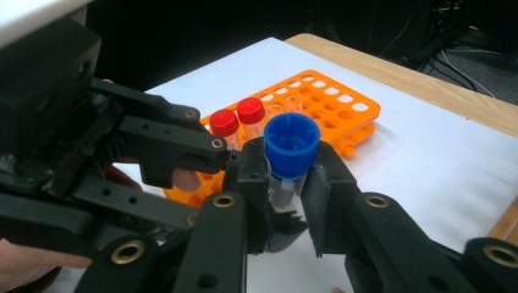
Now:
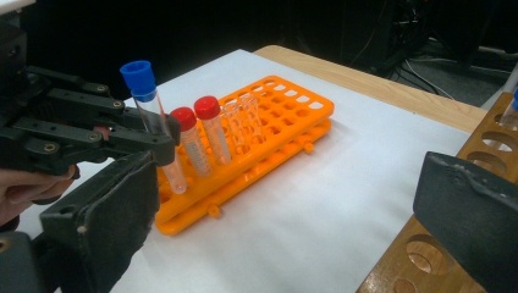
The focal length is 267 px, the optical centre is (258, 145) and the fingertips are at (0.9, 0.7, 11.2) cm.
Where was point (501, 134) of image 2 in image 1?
out of view
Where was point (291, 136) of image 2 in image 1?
[333, 140]
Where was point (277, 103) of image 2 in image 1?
[317, 101]
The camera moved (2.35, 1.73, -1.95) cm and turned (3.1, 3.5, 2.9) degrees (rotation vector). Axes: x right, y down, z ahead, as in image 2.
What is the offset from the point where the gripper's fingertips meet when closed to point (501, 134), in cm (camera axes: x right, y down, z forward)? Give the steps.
Match in image 1: out of view, so can't triangulate
Depth ≈ 20.1 cm
Right of the camera ≈ 18.5 cm
Down from the camera ≈ -0.8 cm
From the fingertips = (right, down, depth) − fingertips = (18.5, -0.8, 20.1) − (0.9, 0.7, 11.2) = (17.6, -1.5, 8.9) cm
Would the fingertips close on that exact spot? no
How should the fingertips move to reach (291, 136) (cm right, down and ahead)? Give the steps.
Match in image 1: (333, 140)
Lens distortion: small
Without the rotation = (333, 140) rotated by (-3.1, -3.5, -2.9) degrees = (316, 151)
Disparity in x = 316 − 291 = 25 px
Pixels from centre = 316 − 258 = 58 px
Depth = (focal length × move right − pixels from centre × move ahead) ÷ disparity = (267 × 2.35 − 58 × (-1.95)) ÷ 25 = (627.45 − (-113.1)) ÷ 25 = 740.55 ÷ 25 = 29.6 cm
Right of the camera = (x − centre x) × depth ÷ focal length = (291 − 258) × 29.6 ÷ 267 = 3.7 cm
Down from the camera = (y − centre y) × depth ÷ focal length = (136 − 145) × 29.6 ÷ 267 = -1.0 cm
From the fingertips = (right, down, depth) − fingertips = (3.7, -1.0, 29.6) − (0.9, 0.7, 11.2) = (2.8, -1.7, 18.4) cm
Would the fingertips close on that exact spot? no
